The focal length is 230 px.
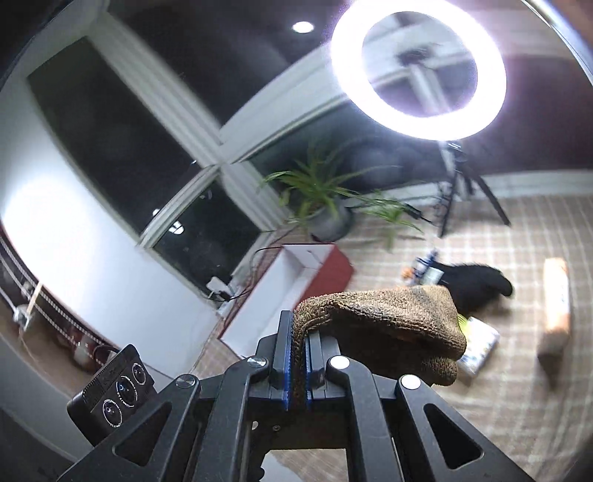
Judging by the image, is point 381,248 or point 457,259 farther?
point 381,248

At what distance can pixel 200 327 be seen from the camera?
71.3 cm

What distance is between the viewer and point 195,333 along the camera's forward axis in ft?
2.289

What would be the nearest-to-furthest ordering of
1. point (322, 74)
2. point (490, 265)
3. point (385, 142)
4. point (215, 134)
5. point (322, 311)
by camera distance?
point (322, 311) → point (490, 265) → point (322, 74) → point (385, 142) → point (215, 134)

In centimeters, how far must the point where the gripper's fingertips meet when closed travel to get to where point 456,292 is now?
29.9

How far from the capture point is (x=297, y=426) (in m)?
0.108

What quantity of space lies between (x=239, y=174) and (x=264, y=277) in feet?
1.454

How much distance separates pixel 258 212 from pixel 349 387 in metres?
0.875

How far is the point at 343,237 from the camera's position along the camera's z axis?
645 mm

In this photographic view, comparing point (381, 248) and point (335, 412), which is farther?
point (381, 248)

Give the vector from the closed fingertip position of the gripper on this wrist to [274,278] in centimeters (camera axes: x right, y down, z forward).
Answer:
(-6.1, 2.0, 47.1)

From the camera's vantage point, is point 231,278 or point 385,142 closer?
point 385,142

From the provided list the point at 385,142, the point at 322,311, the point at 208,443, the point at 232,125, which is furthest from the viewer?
the point at 232,125

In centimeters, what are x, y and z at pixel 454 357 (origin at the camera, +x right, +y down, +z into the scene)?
(9.2, 5.9, 10.2)

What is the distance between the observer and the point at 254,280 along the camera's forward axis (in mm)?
792

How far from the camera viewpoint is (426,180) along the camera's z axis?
1.699 feet

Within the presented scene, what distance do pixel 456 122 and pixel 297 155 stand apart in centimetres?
50.9

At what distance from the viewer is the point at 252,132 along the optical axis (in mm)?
600

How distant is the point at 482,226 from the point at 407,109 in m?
0.301

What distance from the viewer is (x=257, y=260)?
0.879m

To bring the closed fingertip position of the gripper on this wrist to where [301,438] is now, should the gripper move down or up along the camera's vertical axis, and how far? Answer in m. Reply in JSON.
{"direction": "down", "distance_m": 0.072}

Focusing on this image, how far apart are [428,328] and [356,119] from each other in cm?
53.4

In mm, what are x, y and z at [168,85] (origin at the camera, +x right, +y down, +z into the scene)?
(-451, -600, 542)

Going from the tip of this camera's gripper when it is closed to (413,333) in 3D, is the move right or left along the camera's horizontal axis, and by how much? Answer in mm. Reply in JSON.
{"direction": "right", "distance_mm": 59}

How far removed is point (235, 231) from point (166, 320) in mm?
431

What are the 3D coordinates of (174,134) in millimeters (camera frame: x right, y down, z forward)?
(-460, -458, 682)

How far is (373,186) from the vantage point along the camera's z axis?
2.092ft
